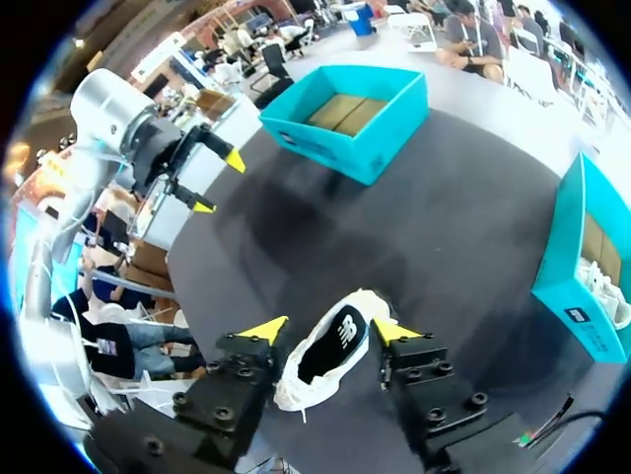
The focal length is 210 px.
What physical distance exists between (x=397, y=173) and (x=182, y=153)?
417 millimetres

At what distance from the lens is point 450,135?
0.404m

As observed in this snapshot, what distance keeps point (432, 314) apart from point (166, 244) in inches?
59.39

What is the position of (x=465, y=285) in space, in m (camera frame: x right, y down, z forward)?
(0.238, 0.075, 0.302)

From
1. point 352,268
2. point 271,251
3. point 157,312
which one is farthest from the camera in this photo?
point 157,312

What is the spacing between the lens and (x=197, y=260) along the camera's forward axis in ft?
1.957

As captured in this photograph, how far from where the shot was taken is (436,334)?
29.7cm

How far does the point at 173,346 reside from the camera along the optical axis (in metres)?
1.486

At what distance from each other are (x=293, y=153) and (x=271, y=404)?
0.671 metres

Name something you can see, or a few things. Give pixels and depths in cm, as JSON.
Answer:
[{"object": "shoe", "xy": [330, 356], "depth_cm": 28.7}]

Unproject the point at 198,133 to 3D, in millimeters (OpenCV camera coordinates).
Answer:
(-186, -154, 221)

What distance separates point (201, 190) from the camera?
1.096 meters

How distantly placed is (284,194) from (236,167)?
0.831ft

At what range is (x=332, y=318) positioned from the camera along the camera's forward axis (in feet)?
0.976

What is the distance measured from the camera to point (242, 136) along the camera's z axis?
111.9 centimetres

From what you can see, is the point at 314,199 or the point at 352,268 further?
the point at 314,199

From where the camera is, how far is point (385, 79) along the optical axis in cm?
42.2

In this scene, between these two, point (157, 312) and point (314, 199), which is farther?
point (157, 312)
